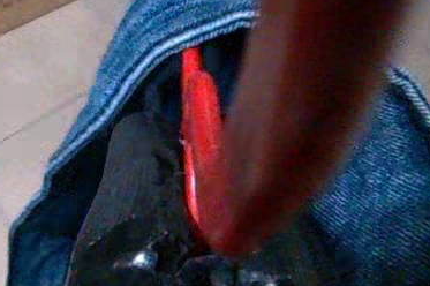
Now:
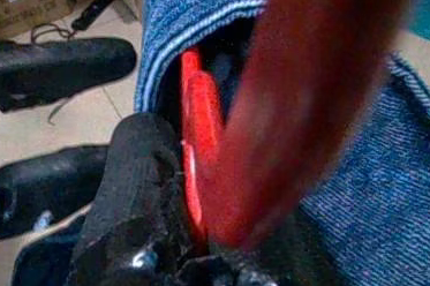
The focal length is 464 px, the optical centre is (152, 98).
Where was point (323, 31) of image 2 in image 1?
on the gripper
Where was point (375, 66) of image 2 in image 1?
on the gripper
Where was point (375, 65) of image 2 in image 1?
on the gripper
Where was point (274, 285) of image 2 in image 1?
on the gripper
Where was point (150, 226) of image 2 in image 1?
on the gripper
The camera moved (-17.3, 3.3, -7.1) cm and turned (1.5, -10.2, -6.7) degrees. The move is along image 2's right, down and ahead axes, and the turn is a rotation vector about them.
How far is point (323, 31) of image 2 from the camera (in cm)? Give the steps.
In image 1: it moves with the camera, so can't triangulate
Depth by eye ≈ 5.9 cm
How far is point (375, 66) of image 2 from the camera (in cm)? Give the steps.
In image 1: it moves with the camera, so can't triangulate
Depth by eye ≈ 6.0 cm
